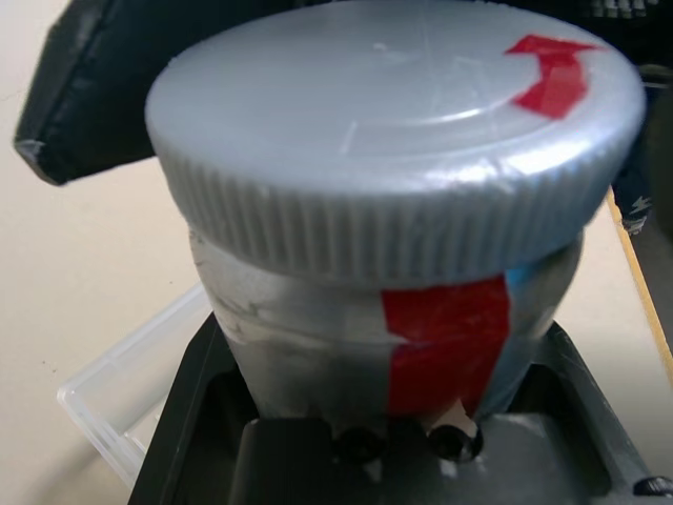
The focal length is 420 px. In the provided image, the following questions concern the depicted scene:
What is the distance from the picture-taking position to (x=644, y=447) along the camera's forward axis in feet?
0.669

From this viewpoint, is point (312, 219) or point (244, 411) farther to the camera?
point (244, 411)

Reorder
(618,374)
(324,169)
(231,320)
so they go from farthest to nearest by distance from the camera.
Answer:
(618,374) → (231,320) → (324,169)

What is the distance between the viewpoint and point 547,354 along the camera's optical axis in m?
0.080

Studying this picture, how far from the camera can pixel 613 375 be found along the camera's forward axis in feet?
0.757

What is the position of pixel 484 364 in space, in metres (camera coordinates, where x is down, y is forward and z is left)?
(0.016, 0.062, -0.022)

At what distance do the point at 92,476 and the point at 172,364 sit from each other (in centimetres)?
5.8

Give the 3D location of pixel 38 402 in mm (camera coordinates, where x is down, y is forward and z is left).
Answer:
(71, 199, 144)

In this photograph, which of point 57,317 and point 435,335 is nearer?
point 435,335

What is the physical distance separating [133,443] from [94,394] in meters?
0.034

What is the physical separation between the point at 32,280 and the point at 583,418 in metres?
0.295

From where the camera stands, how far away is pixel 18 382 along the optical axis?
8.14 inches

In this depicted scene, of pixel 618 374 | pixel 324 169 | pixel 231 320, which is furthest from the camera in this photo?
pixel 618 374

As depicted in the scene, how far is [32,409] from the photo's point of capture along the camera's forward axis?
0.196 metres

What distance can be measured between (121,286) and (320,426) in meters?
0.233

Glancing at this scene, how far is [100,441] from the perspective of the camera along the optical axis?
0.187 metres

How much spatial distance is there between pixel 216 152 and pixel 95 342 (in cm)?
22.1

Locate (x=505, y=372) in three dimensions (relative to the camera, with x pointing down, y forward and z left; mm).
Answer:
(19, 67, -27)

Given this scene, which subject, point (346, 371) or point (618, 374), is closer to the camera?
point (346, 371)

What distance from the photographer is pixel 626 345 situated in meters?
0.243

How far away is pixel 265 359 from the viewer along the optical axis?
0.066 m

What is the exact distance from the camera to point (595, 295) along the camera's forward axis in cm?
27.2

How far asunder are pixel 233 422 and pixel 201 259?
0.040 metres
